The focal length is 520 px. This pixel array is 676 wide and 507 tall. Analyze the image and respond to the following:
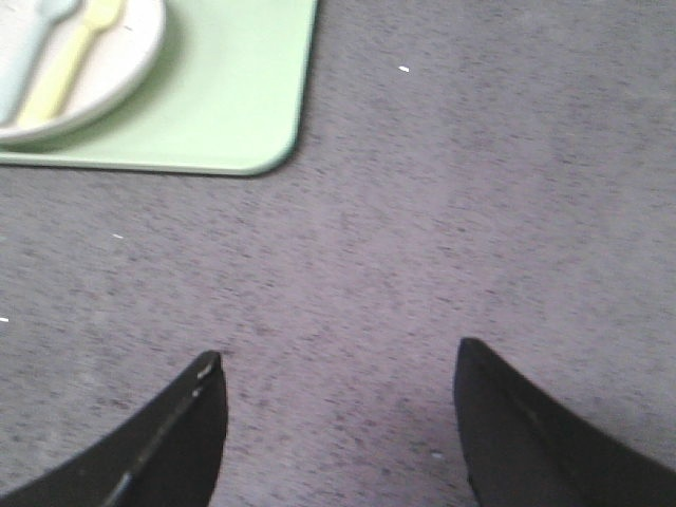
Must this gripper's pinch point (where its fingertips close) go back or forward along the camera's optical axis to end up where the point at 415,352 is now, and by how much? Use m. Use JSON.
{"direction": "forward", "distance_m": 0.165}

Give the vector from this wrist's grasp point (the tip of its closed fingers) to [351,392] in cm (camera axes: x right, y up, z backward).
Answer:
(0.6, -4.7, -15.7)

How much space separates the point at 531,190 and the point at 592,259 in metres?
0.055

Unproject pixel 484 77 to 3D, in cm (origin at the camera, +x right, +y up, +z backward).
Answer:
(10.8, 11.9, -38.0)

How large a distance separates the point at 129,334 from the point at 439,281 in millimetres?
181

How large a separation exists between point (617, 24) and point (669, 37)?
37 millimetres

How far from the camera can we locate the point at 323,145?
1.176ft

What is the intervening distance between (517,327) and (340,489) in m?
0.125

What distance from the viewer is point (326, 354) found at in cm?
28.5

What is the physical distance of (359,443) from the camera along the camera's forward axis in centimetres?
26.1

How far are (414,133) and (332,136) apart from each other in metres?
0.057

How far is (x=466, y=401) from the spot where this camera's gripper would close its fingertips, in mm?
26

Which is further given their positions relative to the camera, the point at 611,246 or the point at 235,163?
the point at 235,163

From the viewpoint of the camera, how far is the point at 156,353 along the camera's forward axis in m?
0.292

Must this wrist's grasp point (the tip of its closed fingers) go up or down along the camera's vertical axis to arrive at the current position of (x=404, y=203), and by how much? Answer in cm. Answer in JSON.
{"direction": "up", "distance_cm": 5.6}

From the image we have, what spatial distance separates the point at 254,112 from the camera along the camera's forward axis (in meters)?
0.374

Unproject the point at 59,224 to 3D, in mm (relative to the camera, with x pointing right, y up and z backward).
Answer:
(-178, 11, -340)

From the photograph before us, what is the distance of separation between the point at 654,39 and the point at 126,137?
1.286ft

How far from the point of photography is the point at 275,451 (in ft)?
0.858

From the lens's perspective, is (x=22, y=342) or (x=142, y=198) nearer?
(x=22, y=342)

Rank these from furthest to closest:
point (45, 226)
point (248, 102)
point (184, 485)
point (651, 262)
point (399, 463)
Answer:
point (248, 102) > point (45, 226) > point (651, 262) > point (399, 463) > point (184, 485)

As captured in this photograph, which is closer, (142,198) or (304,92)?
(142,198)

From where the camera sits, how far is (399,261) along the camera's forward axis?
31.0 cm

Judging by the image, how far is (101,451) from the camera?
7.6 centimetres

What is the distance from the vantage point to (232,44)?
0.411m

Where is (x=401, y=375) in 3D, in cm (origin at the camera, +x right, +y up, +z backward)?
(3.5, -7.1, -27.6)

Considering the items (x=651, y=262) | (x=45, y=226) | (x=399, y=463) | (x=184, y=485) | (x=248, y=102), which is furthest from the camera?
(x=248, y=102)
